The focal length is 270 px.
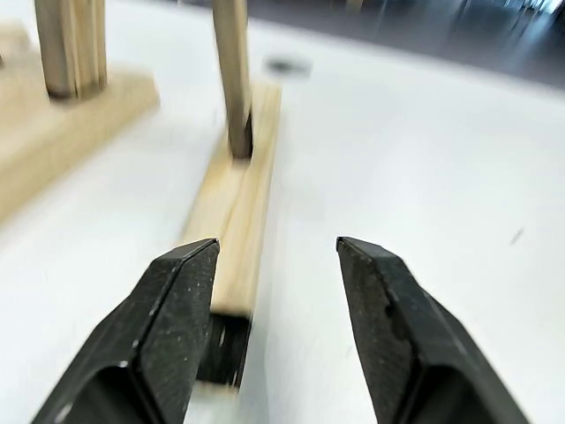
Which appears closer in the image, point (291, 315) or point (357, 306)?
point (357, 306)

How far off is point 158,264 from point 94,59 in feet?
0.573

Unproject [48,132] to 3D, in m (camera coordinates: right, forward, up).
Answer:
(-0.135, 0.156, 0.057)

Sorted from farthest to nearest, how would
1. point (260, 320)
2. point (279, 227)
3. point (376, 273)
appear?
point (279, 227)
point (260, 320)
point (376, 273)

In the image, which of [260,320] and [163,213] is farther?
[163,213]

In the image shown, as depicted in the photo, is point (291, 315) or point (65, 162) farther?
point (65, 162)

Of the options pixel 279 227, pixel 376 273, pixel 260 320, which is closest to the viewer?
pixel 376 273

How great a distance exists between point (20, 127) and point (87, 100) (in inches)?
1.70

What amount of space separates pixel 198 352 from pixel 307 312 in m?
0.058

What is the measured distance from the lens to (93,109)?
6.98 inches

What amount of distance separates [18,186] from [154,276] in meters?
0.135

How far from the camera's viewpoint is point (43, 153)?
0.153 m

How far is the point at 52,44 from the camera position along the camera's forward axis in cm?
14.8

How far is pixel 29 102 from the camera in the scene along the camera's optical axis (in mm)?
171

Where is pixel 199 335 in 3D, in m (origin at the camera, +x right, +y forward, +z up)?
(-0.024, 0.081, -0.032)

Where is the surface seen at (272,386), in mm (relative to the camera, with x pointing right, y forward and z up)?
(-3, 104, -61)

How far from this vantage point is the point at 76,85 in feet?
0.546

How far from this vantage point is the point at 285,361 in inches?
4.34

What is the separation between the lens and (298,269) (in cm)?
13.8

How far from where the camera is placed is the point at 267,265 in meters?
0.138

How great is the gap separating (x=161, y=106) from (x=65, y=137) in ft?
0.284

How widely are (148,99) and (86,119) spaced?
5.8 cm

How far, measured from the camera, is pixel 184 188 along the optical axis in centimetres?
17.0
